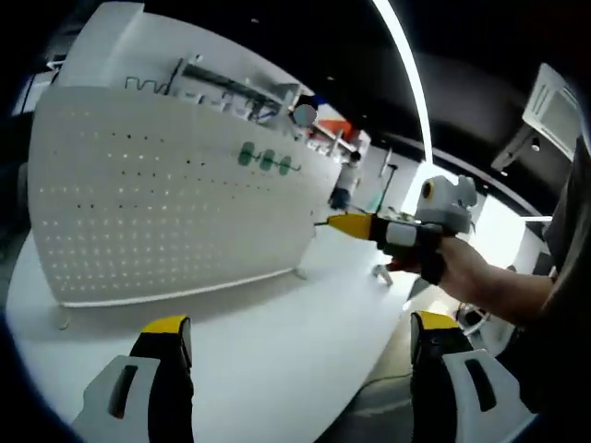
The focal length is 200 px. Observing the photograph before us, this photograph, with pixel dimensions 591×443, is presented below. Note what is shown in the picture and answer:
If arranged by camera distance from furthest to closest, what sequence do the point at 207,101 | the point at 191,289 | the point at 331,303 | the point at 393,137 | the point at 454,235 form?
the point at 393,137
the point at 207,101
the point at 331,303
the point at 191,289
the point at 454,235

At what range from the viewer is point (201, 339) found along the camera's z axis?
28.3cm

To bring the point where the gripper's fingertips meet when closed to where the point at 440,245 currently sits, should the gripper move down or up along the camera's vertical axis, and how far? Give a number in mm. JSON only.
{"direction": "up", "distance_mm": 29}

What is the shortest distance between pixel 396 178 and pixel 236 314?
5636mm

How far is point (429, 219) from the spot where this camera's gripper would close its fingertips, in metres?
0.19

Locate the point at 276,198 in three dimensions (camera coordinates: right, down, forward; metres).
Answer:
(-0.048, -0.060, 0.437)

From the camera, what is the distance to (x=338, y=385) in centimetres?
28.0

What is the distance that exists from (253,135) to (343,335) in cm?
48.4

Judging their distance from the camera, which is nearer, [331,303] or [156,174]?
[156,174]

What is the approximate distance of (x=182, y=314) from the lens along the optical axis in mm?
312

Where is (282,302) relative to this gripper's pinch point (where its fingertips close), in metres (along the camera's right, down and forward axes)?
(-0.038, 0.145, 0.349)

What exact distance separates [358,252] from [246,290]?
2.457ft

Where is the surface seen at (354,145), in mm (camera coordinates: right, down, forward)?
(1429, -2042, 4581)

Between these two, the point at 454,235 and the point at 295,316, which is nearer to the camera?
the point at 454,235

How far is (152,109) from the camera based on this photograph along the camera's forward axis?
0.17 meters

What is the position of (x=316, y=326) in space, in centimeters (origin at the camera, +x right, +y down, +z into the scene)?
(4.4, 24.4, 43.1)

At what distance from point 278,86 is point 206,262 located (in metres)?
3.16

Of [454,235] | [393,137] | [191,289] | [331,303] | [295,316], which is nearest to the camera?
[454,235]

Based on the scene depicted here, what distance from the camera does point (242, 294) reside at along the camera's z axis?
444 mm

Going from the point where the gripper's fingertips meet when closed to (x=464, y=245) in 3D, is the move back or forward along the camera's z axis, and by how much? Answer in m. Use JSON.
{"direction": "forward", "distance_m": 0.044}

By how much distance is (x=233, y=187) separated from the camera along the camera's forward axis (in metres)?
0.34

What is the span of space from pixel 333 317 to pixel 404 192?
209.54 inches

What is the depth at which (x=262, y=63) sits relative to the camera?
2.23 m

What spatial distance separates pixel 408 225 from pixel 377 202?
2238mm

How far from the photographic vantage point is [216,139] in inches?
10.74

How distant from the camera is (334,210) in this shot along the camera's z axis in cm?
195.8

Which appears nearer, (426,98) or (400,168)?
(426,98)
